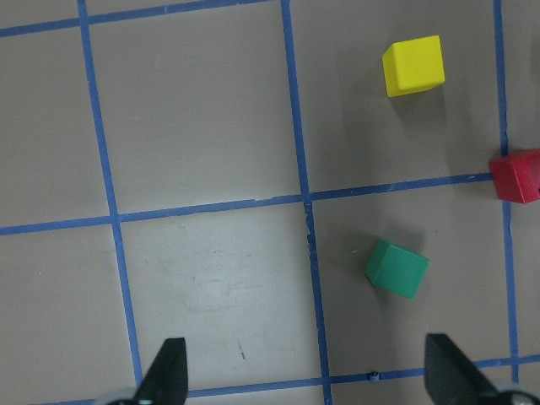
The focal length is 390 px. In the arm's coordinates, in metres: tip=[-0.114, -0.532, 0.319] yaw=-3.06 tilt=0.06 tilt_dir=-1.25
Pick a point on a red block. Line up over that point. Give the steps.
Red block: pixel (515, 172)
Spot straight below the gripper: (288, 235)
Gap right in the picture ≈ 0.248 m
Gap up in the picture ≈ 0.071 m
Picture right, in the arm's axes = (cos(yaw), sin(yaw)) = (cos(-3.06), sin(-3.06)) = (-0.997, -0.082)
Picture up, in the arm's axes = (-sin(yaw), cos(yaw)) = (0.082, -0.997)
Move = gap right * picture right + gap up * picture up = 0.248 * (-0.997, -0.082) + 0.071 * (0.082, -0.997) = (-0.241, -0.091) m
New position = tip + move = (-0.114, -0.532) + (-0.241, -0.091) = (-0.355, -0.623) m
Distance to move = sqrt((-0.241)^2 + (-0.091)^2) = 0.258 m
Lined up before the move (within 0.02 m)? 0.258 >= 0.02, so no
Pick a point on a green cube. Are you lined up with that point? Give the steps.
Green cube: pixel (396, 269)
Spot straight below the gripper: (288, 235)
Gap right in the picture ≈ 0.120 m
Gap up in the picture ≈ -0.034 m
Picture right, in the arm's axes = (cos(yaw), sin(yaw)) = (cos(-3.06), sin(-3.06)) = (-0.997, -0.082)
Picture up, in the arm's axes = (-sin(yaw), cos(yaw)) = (0.082, -0.997)
Move = gap right * picture right + gap up * picture up = 0.120 * (-0.997, -0.082) + (-0.034) * (0.082, -0.997) = (-0.122, 0.024) m
New position = tip + move = (-0.114, -0.532) + (-0.122, 0.024) = (-0.236, -0.508) m
Distance to move = sqrt((-0.122)^2 + 0.024^2) = 0.124 m
Lined up (within 0.02 m)? 0.124 >= 0.02, so no
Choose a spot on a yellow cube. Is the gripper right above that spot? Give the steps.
Yellow cube: pixel (413, 67)
Spot straight below the gripper: (288, 235)
Gap right in the picture ≈ 0.137 m
Gap up in the picture ≈ 0.185 m
Picture right, in the arm's axes = (cos(yaw), sin(yaw)) = (cos(-3.06), sin(-3.06)) = (-0.997, -0.082)
Picture up, in the arm's axes = (-sin(yaw), cos(yaw)) = (0.082, -0.997)
Move = gap right * picture right + gap up * picture up = 0.137 * (-0.997, -0.082) + 0.185 * (0.082, -0.997) = (-0.121, -0.196) m
New position = tip + move = (-0.114, -0.532) + (-0.121, -0.196) = (-0.235, -0.728) m
Distance to move = sqrt((-0.121)^2 + (-0.196)^2) = 0.230 m
Lined up (within 0.02 m)? 0.230 >= 0.02, so no
